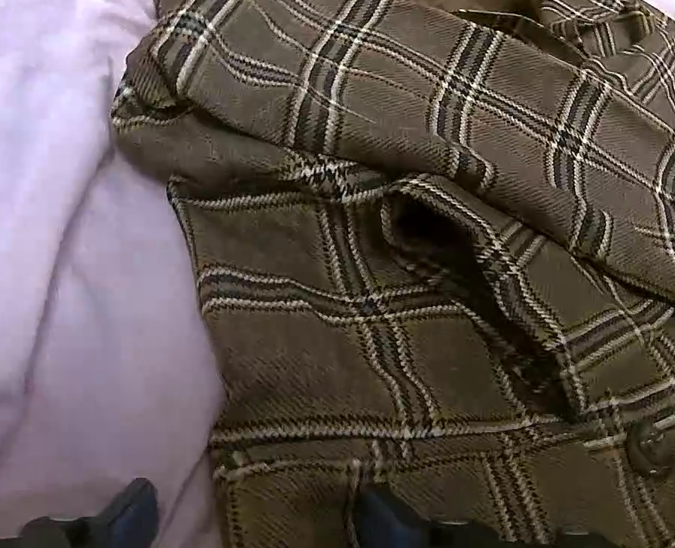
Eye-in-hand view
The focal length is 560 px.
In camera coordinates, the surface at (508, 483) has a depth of 6.4 in.
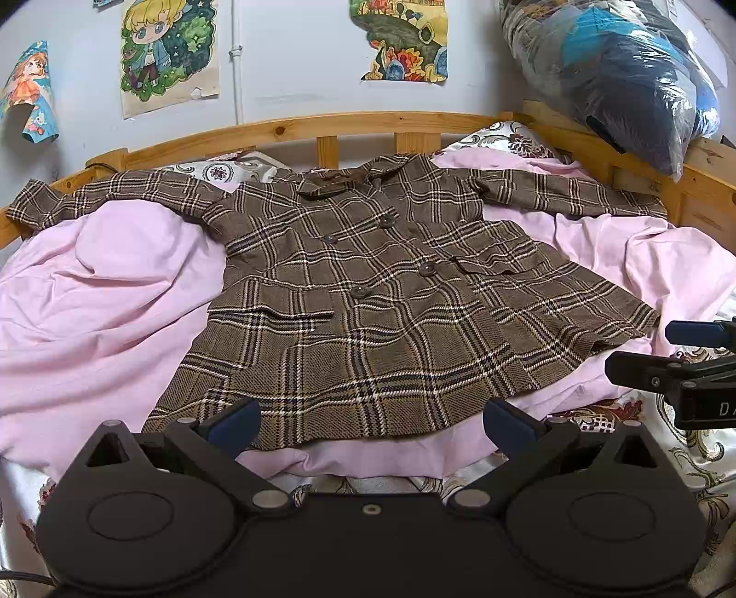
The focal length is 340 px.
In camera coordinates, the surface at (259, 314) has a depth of 13.5 in.
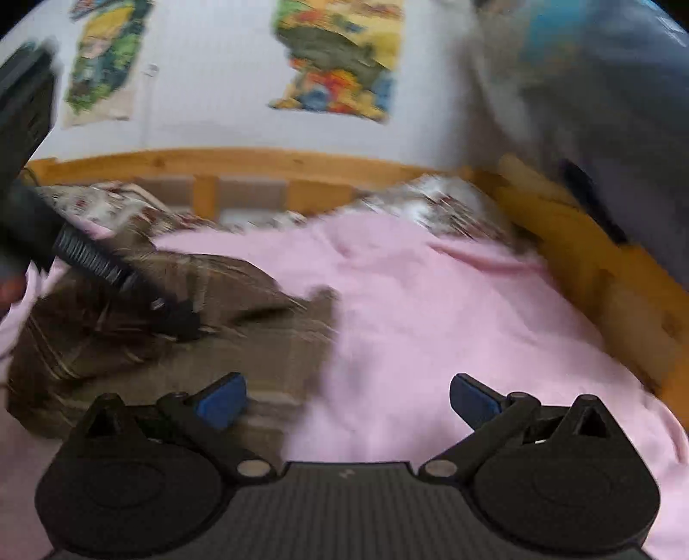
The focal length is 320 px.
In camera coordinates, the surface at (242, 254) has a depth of 17.3 in.
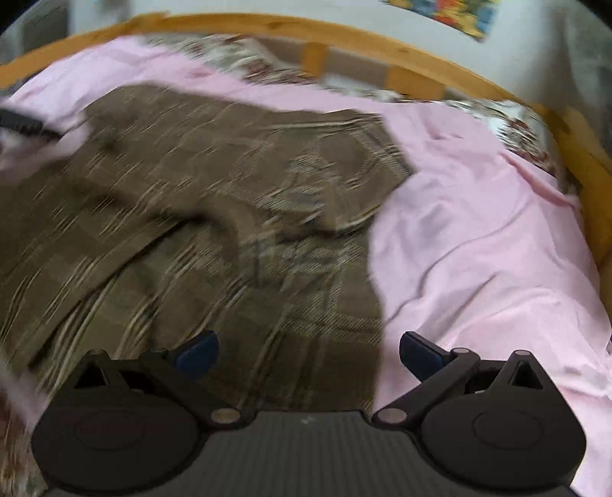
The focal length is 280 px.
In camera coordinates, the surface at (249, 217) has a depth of 9.5 in.
